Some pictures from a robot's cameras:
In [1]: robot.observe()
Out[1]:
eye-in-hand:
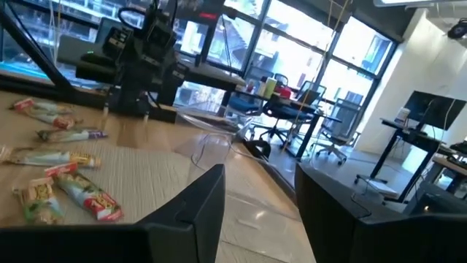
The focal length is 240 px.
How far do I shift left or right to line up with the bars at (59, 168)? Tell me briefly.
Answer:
Maybe 28.1 cm left.
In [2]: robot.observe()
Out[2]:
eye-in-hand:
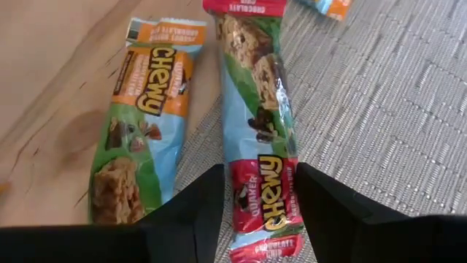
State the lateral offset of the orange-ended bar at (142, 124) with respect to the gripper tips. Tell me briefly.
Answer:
Just about 5.3 cm left.
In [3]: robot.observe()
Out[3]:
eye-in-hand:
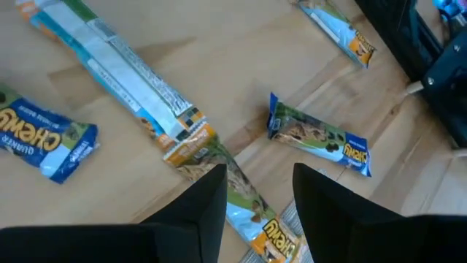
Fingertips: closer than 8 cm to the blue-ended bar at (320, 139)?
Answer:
no
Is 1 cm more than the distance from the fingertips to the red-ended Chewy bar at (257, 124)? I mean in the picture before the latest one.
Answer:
no
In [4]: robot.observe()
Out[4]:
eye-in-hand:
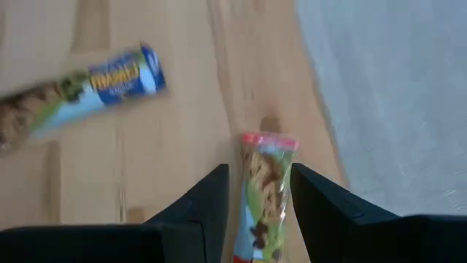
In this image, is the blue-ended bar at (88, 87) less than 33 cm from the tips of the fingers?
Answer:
yes
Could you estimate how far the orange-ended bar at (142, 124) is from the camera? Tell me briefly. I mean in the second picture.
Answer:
That's 10.6 cm.
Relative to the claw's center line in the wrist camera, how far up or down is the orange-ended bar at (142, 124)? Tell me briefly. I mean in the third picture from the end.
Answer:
It's 2.1 cm up.
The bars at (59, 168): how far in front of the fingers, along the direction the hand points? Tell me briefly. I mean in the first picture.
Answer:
Around 21.6 cm forward.
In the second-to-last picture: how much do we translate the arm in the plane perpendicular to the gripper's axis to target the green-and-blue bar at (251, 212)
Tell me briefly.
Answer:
Jog 0.1 cm left and 5.9 cm down.
